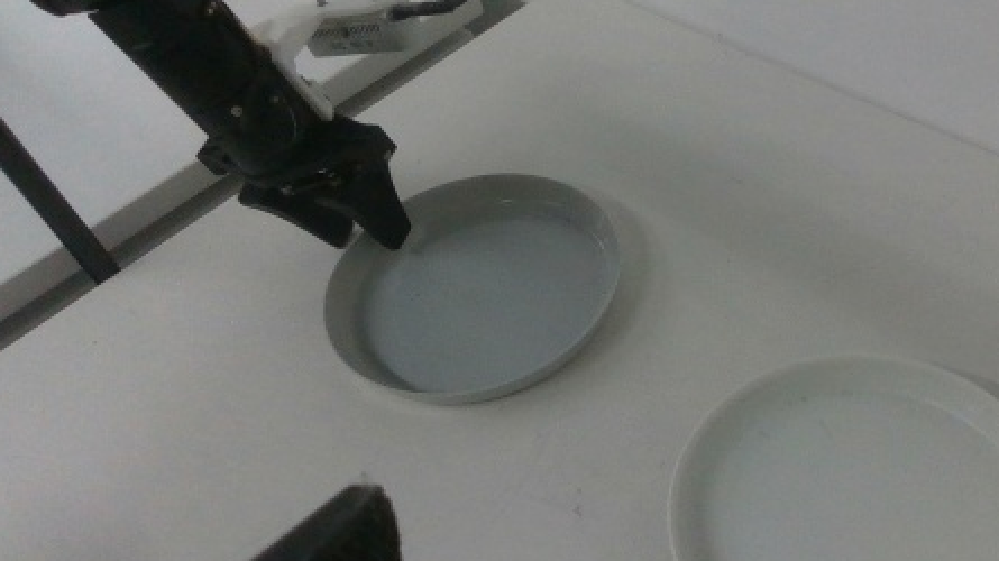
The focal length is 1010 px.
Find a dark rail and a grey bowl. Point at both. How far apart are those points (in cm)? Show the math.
Dark rail: pixel (28, 185), depth ≈ 59.3 cm
Grey bowl: pixel (479, 290), depth ≈ 62.4 cm
Gap across the image ≈ 26.4 cm
Depth gap = 62.4 − 59.3 = 3.1 cm
Total distance = √(gap across the image² + depth gap²) = √(26.4² + 3.1²) = 26.6 cm
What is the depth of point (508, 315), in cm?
60.7
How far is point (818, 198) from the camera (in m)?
0.65
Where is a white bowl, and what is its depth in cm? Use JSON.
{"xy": [869, 519], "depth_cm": 49.2}
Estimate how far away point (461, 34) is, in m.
0.88
